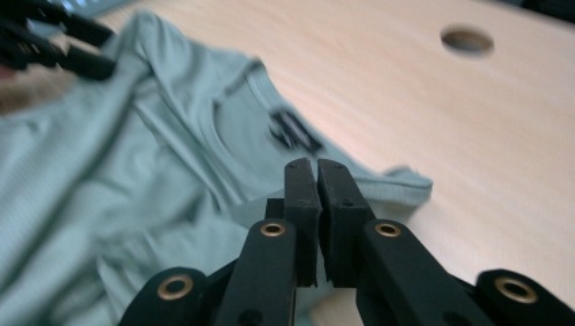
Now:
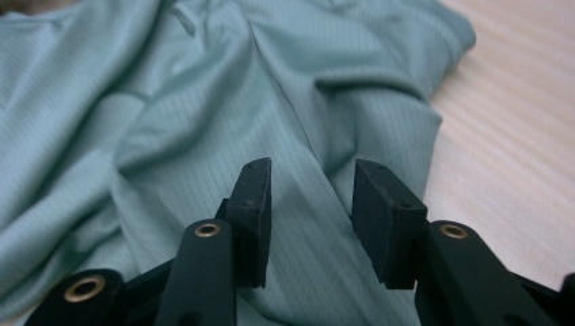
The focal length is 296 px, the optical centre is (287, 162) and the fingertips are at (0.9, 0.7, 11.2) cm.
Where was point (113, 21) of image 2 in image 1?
[85, 121]
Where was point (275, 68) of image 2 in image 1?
[230, 168]
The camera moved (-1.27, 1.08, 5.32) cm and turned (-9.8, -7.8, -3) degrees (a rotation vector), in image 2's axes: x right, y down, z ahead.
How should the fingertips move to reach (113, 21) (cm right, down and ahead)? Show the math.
In image 1: (85, 121)
Lens distortion: small
Without the rotation = (85, 121) rotated by (9.8, 7.8, 3) degrees = (136, 64)
Parallax in y = 64 − 21 = 43 px
Pixels from centre = 64 − 162 = -98 px
Depth = (focal length × move down − pixels from centre × move ahead) ÷ parallax = (296 × 1.08 − (-98) × 5.32) ÷ 43 = (319.68 − (-521.36)) ÷ 43 = 841.04 ÷ 43 = 19.6 cm
Right of the camera ≈ -11.6 cm
Down from the camera ≈ -9.5 cm
From the fingertips = (right, down, depth) − fingertips = (-11.6, -9.5, 19.6) − (0.9, 0.7, 11.2) = (-12.5, -10.2, 8.4) cm
Between the fingers? no
